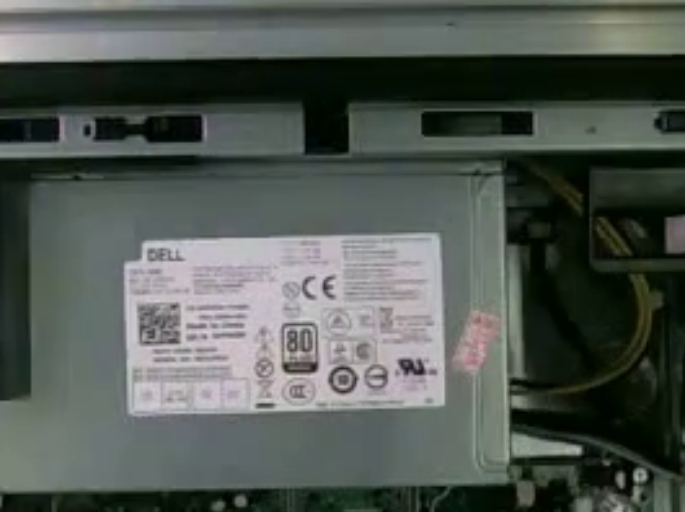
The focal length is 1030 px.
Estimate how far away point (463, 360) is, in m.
0.251
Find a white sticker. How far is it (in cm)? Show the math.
Position in the image: (244, 327)
Endpoints: (128, 330), (443, 318)
Size in the image = sqrt((443 - 128)^2 + (330 - 318)^2) = 315 px
True size ≈ 7.7 cm
Distance from the camera = focal length * true size / size in the image = 1030 * 7.7 / 315 = 25.2 cm
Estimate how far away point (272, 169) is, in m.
0.250
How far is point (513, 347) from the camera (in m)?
0.403
